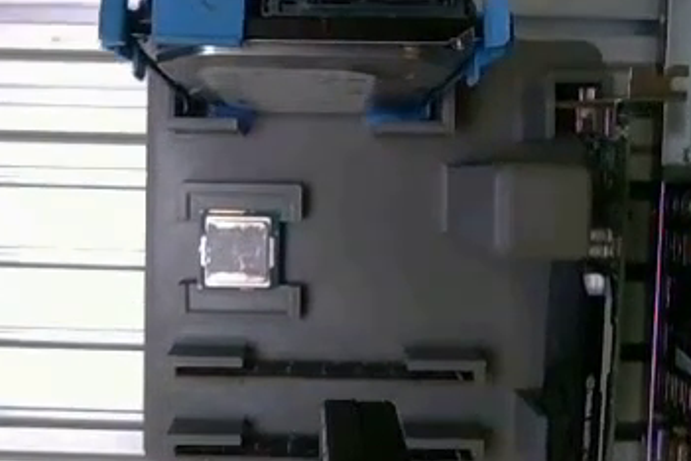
Question: With the gripper opened to 20 millimetres, will the small square silver processor chip at column 239, row 241 fit between the fingers?
(a) No
(b) Yes
Answer: (a)

Question: Tell me the distance from the camera to the small square silver processor chip at column 239, row 241.
(a) 169 millimetres
(b) 80 millimetres
(c) 762 millimetres
(d) 359 millimetres
Answer: (d)

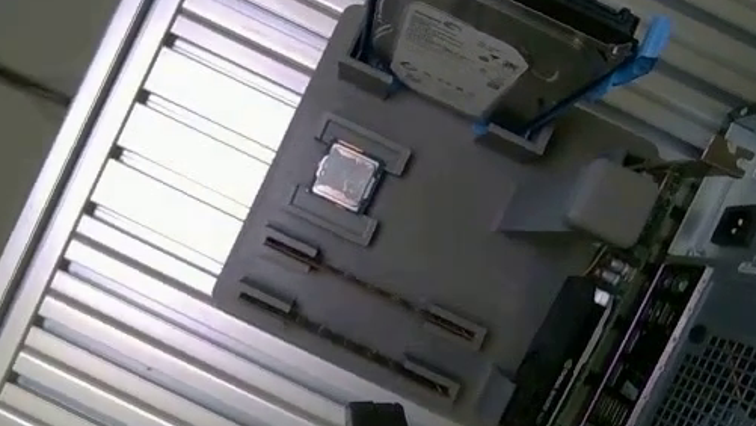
Question: Tell me the distance from the camera to the small square silver processor chip at column 347, row 177.
(a) 357 millimetres
(b) 203 millimetres
Answer: (a)

